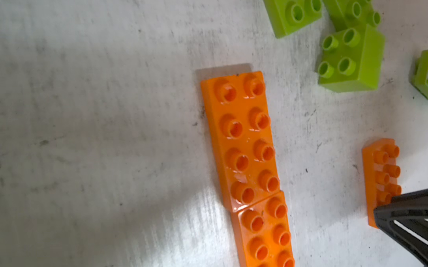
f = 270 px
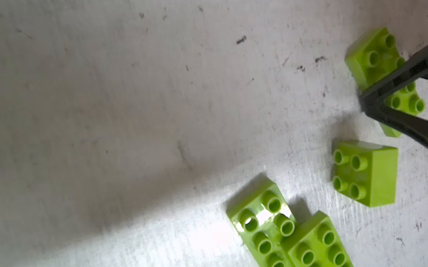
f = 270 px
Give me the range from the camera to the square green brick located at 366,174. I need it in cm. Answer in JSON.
{"value_cm": 13.5}
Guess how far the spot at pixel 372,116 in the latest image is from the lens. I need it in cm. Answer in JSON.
{"value_cm": 15.4}
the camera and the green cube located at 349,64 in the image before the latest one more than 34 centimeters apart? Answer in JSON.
{"value": false}
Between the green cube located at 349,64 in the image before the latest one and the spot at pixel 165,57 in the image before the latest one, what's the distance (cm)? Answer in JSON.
{"value_cm": 10.0}
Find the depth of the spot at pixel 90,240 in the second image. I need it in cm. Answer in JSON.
{"value_cm": 13.7}
